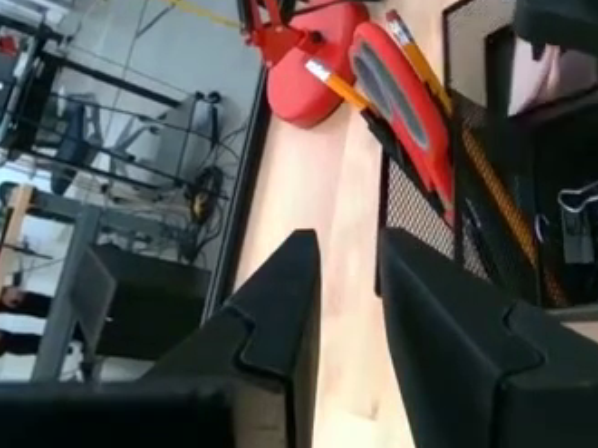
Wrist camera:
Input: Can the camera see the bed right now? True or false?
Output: False
